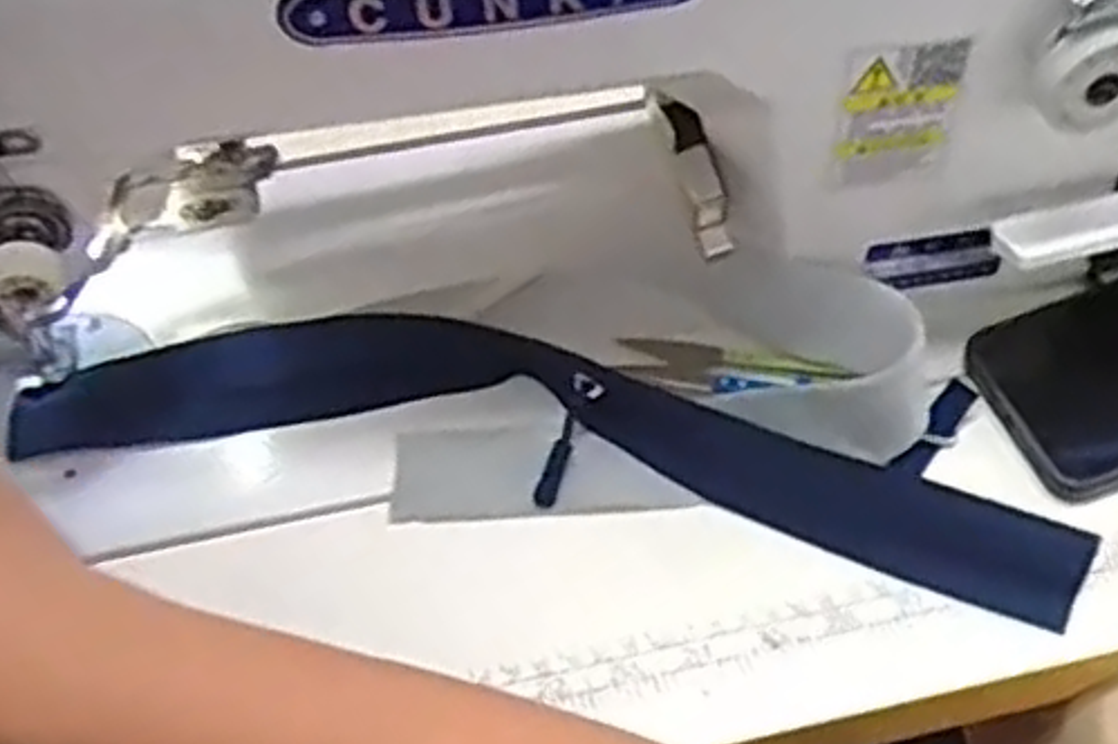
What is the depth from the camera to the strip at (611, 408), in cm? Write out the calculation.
Edges: (28, 387), (1092, 566)
Physical size parallel to the image plane ≈ 39.8 cm
Size in pixels = √((1092 - 28)² + (566 - 387)²) = 1079 px
Focal length ≈ 1310 px
Depth = focal length × physical size / size in pixels = 1310 × 39.8 / 1079 = 48.3 cm
